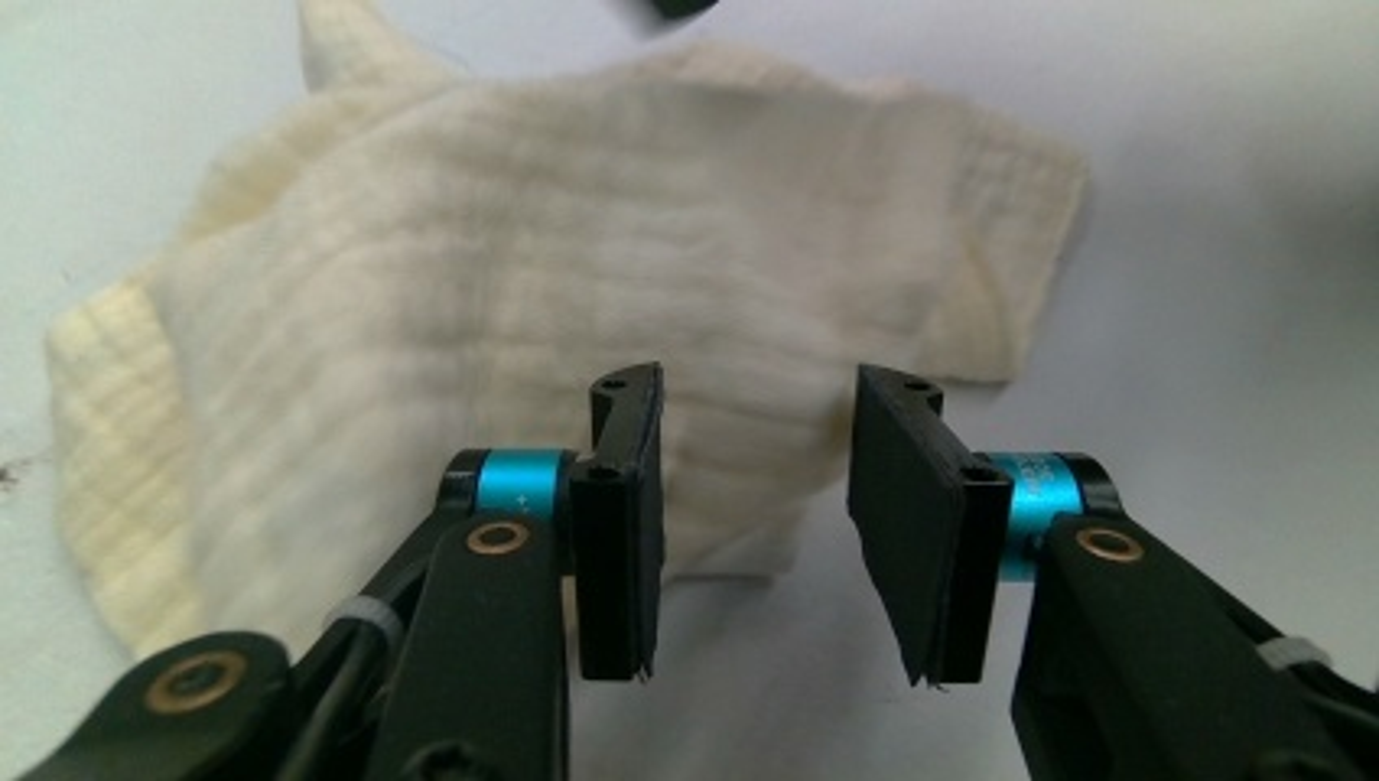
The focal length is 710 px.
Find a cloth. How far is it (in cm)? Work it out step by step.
Pixel: (473, 239)
Endpoints: (52, 330), (1038, 309)
Span in the image = sqrt((1038 - 52)^2 + (330 - 309)^2) = 986 px
Real span: about 22.4 cm
Distance = focal length * real span / span in the image = 710 * 22.4 / 986 = 16.1 cm
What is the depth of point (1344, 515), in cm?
14.2
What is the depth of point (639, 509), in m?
0.07
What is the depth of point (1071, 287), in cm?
17.5
